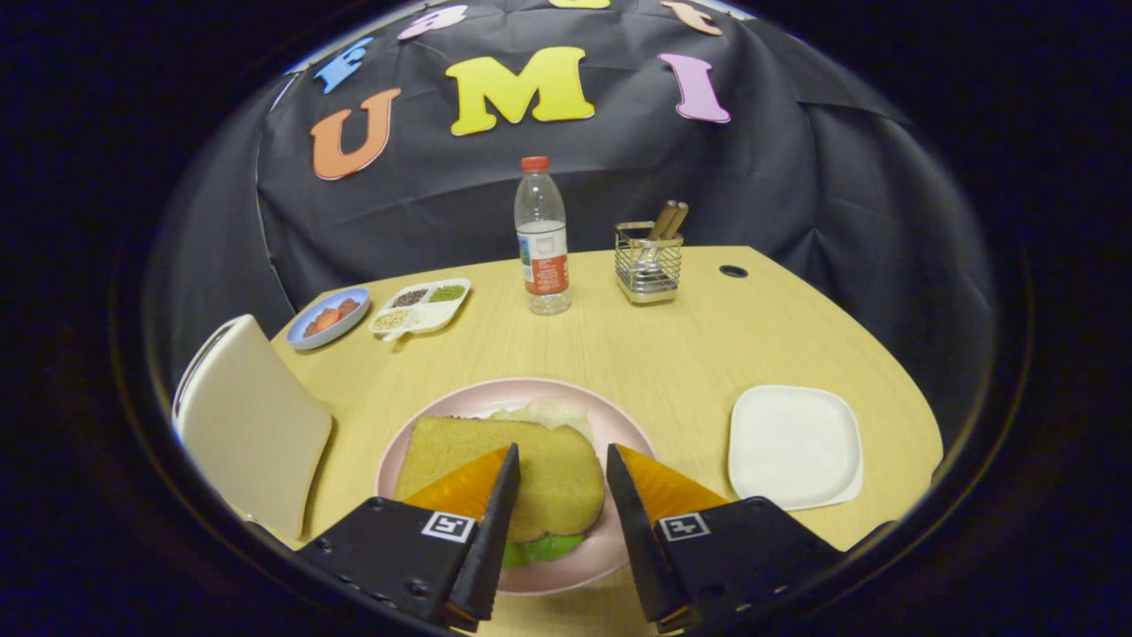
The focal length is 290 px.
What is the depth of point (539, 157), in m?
0.279
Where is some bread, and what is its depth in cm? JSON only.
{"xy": [560, 498], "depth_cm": 13.0}
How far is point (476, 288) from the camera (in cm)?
50.4
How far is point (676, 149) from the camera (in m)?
0.576
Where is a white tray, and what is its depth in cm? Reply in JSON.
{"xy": [430, 315], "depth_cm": 39.9}
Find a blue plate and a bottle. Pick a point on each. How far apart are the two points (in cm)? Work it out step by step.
Blue plate: pixel (348, 324), depth ≈ 38.0 cm
Bottle: pixel (540, 211), depth ≈ 31.2 cm
Offset across the image ≈ 38.7 cm
Depth offset = 38.0 − 31.2 = 6.8 cm
Total distance = √(offset across the image² + depth offset²) = √(38.7² + 6.8²) = 39.3 cm
